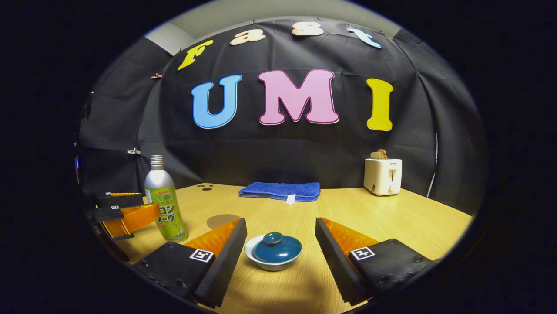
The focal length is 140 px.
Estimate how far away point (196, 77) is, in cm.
59.7
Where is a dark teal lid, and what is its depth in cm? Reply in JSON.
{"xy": [274, 249], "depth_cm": 13.9}
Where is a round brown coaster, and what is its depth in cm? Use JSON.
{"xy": [222, 220], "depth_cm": 34.2}
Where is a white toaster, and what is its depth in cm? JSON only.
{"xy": [383, 175], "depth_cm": 45.8}
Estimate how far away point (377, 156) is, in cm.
54.2
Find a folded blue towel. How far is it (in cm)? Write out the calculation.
Pixel: (280, 191)
Edge pixels: (239, 191), (320, 191)
Span in the image = 320 - 239 = 81 px
Actual span ≈ 37.1 cm
Distance = focal length × actual span / span in the image = 140 × 37.1 / 81 = 64.1 cm
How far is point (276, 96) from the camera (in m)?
0.618
